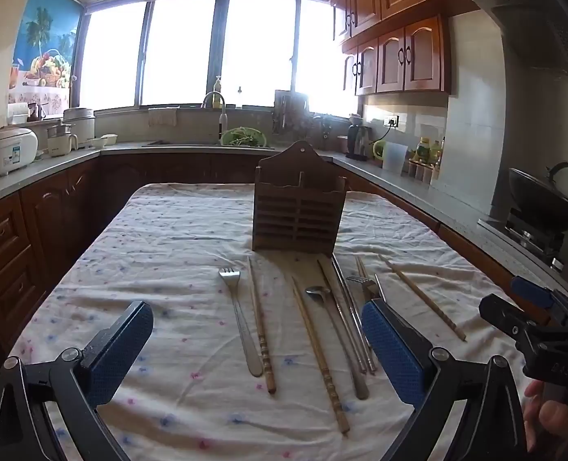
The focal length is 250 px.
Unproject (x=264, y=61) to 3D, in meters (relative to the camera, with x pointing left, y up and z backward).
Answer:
(0.127, 1.451, -1.813)

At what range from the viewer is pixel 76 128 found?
1191 millimetres

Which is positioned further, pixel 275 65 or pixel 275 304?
pixel 275 65

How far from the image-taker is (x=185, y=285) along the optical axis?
0.308m

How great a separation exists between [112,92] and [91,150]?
36.09 inches

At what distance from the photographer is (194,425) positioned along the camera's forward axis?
5.42 inches

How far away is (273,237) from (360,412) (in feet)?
0.990

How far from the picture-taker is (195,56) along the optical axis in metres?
1.689

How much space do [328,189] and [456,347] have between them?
0.332 m

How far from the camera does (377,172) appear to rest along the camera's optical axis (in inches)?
44.32

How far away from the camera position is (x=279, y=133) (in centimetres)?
171.6

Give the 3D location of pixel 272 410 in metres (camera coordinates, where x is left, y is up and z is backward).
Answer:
(0.005, -0.144, -0.164)

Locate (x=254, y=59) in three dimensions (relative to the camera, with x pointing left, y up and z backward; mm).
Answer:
(209, 1468, -1789)

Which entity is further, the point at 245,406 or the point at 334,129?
the point at 334,129

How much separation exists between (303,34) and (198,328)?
7.976 feet

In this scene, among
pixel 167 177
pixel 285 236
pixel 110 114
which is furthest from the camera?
pixel 110 114

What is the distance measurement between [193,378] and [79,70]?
8.652 feet

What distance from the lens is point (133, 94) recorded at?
1671 mm

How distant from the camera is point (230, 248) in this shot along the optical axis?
0.428m

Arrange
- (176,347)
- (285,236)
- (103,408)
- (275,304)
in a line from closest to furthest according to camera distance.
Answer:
1. (103,408)
2. (176,347)
3. (275,304)
4. (285,236)

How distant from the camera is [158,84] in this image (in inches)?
67.32

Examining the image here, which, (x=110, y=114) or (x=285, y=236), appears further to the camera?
(x=110, y=114)

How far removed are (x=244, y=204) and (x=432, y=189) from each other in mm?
882
